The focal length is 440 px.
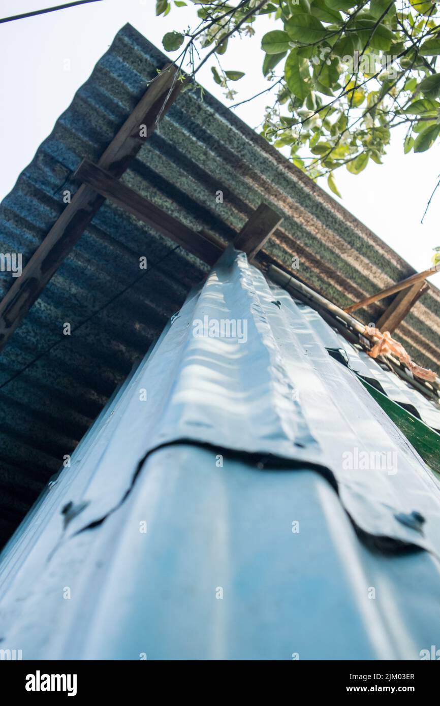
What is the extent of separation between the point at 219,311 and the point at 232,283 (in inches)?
17.7

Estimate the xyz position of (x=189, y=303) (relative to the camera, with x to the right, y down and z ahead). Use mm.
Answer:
(-150, -243, 2178)

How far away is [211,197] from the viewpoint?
8.18 feet

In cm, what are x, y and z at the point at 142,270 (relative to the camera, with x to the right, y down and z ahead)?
(-45, -48, 258)

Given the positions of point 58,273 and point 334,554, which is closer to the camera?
point 334,554

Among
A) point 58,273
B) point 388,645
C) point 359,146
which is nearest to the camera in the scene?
point 388,645

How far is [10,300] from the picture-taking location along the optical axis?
2.29 m

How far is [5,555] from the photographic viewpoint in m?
1.64

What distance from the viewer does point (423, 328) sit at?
10.3ft

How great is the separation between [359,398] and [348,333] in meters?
1.42

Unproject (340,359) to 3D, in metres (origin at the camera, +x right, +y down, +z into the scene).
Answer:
(0.50, 0.03, 1.83)

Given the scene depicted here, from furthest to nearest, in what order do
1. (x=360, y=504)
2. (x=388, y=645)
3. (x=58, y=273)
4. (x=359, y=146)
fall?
(x=58, y=273) → (x=359, y=146) → (x=360, y=504) → (x=388, y=645)

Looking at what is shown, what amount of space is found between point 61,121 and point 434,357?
2.86m

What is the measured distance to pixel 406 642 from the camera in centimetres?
50

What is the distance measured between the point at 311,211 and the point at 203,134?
0.75m

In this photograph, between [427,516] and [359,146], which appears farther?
[359,146]

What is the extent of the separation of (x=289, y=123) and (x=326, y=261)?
0.93 meters

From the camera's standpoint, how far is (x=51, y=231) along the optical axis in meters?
2.26

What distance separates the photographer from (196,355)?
99 cm

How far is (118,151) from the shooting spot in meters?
2.21

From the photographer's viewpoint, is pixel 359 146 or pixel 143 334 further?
pixel 143 334

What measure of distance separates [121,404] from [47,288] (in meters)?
1.24

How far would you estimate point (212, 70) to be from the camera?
1.84 meters
